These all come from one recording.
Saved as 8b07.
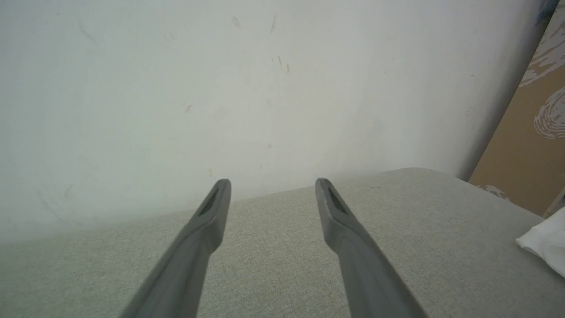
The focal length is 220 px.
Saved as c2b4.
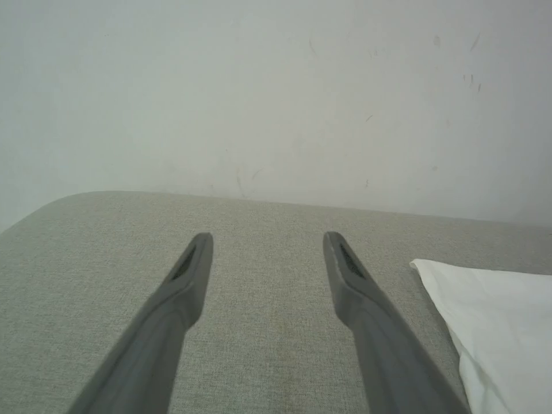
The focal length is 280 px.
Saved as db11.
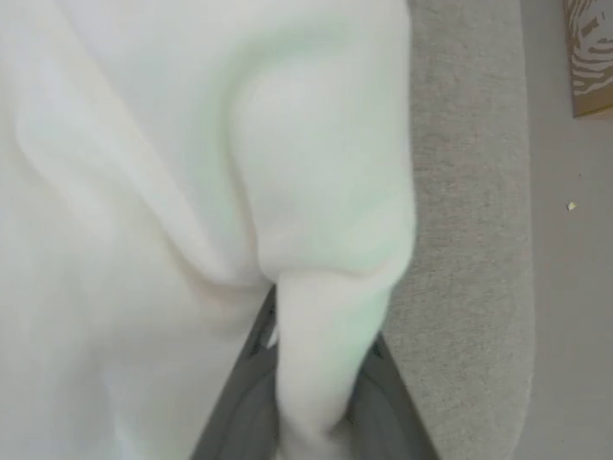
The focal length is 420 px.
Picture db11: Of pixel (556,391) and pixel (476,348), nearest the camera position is pixel (476,348).
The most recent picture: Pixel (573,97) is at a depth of 635 millimetres.
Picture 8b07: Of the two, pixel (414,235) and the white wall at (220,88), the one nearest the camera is pixel (414,235).
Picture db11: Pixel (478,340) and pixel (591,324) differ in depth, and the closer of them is pixel (478,340).
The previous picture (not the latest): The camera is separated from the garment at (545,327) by 234 millimetres.
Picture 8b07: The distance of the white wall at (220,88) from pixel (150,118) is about 124 millimetres.
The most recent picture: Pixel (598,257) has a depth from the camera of 649 millimetres.
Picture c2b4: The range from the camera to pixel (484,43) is 449 millimetres.
